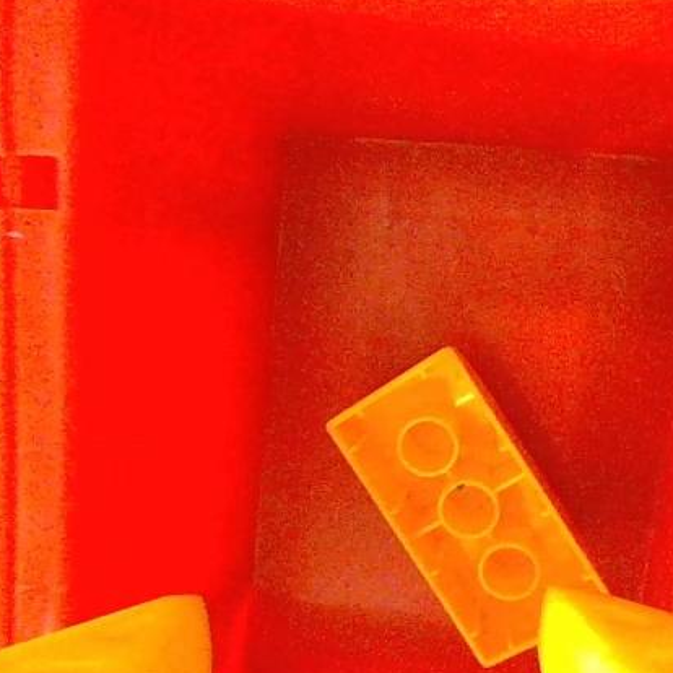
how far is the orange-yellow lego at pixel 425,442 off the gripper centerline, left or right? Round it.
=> Right 1 cm
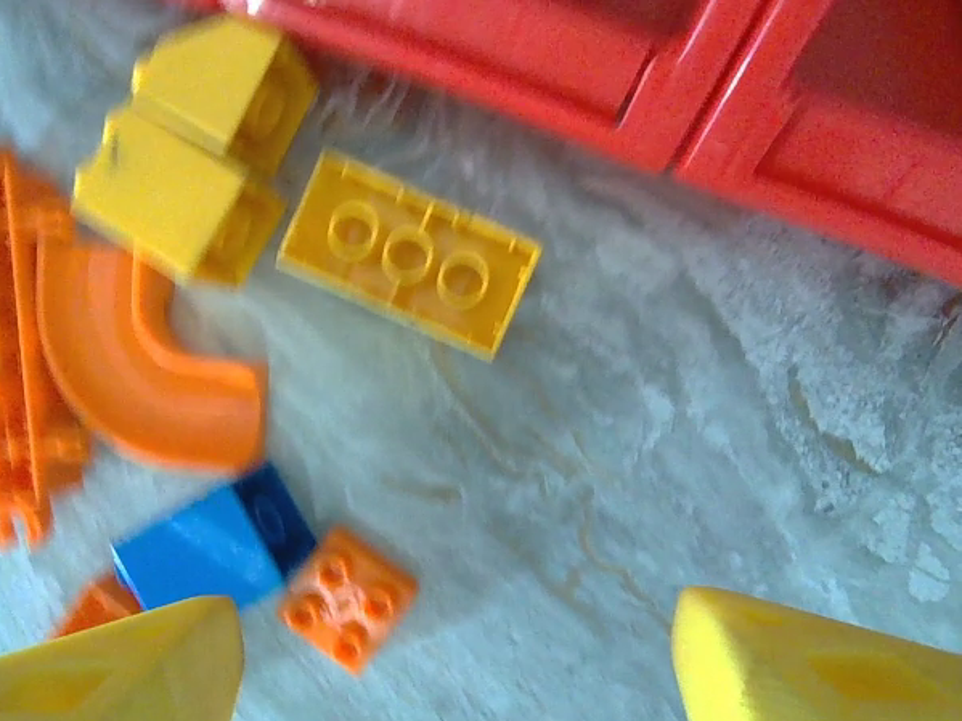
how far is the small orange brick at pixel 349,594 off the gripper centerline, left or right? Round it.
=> Left 3 cm
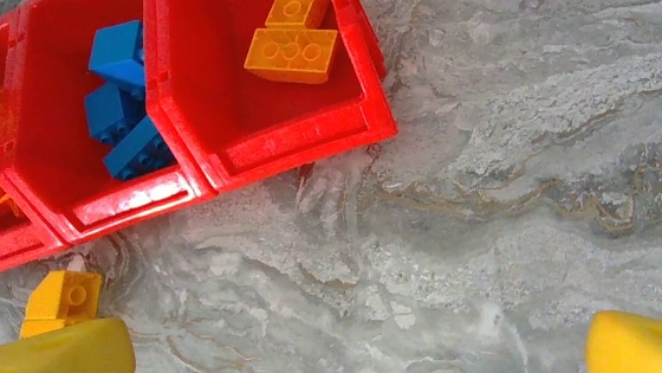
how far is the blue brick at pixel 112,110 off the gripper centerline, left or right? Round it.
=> Left 18 cm
